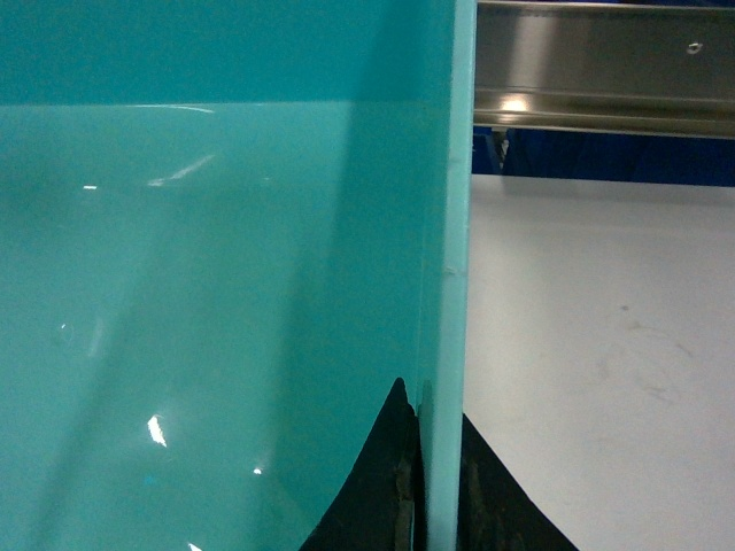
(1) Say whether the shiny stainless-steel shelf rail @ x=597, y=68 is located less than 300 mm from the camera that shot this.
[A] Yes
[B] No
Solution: [B] No
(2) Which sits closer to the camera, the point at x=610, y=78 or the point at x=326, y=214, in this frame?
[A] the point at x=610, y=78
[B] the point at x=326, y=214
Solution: [B] the point at x=326, y=214
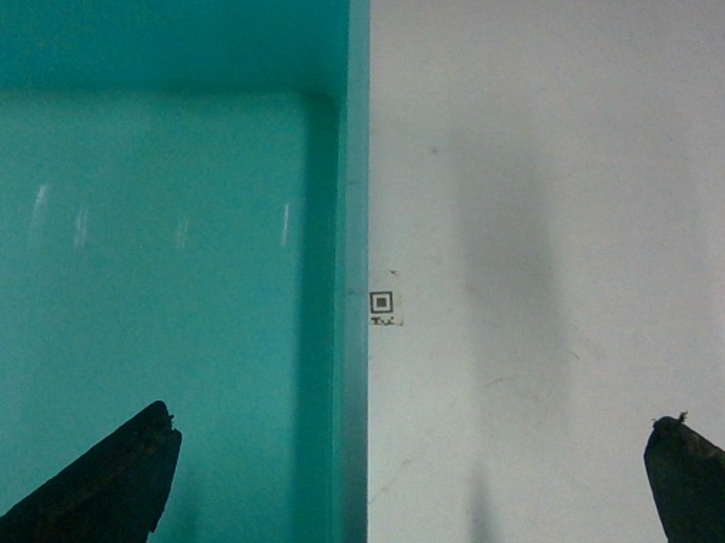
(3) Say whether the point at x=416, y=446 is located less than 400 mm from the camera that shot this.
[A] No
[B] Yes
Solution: [B] Yes
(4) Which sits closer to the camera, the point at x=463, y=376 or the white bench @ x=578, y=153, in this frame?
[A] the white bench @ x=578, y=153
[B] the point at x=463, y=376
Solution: [B] the point at x=463, y=376
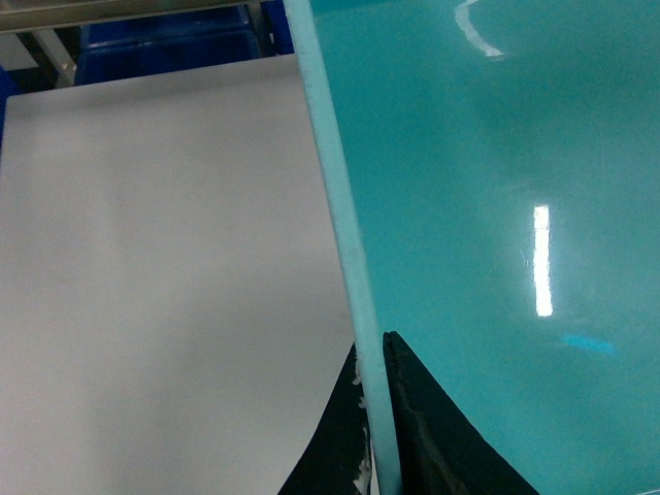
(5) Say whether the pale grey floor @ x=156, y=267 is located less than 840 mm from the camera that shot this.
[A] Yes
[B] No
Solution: [A] Yes
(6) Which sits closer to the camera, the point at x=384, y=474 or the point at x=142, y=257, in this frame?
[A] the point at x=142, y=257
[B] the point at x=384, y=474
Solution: [B] the point at x=384, y=474
